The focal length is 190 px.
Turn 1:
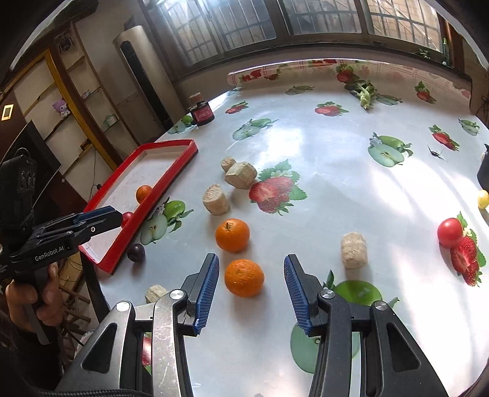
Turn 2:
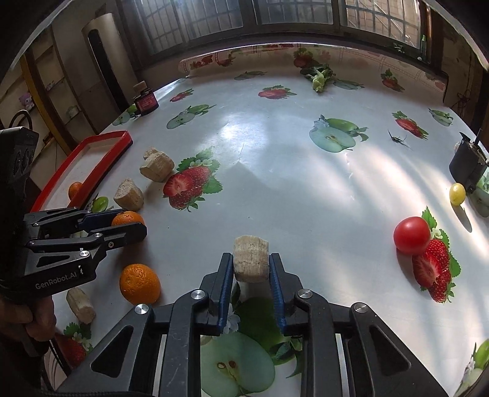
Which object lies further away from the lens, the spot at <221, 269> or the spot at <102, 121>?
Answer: The spot at <102, 121>.
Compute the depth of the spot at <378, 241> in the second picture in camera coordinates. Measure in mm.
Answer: 128 mm.
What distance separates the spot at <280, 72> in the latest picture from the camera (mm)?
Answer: 424 mm.
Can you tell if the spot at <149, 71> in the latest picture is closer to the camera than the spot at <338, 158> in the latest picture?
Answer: Nope.
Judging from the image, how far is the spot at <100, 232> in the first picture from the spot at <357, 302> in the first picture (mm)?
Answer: 250 mm.
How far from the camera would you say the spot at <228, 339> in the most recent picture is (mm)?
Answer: 107 mm.
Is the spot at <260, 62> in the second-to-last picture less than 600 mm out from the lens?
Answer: Nope.
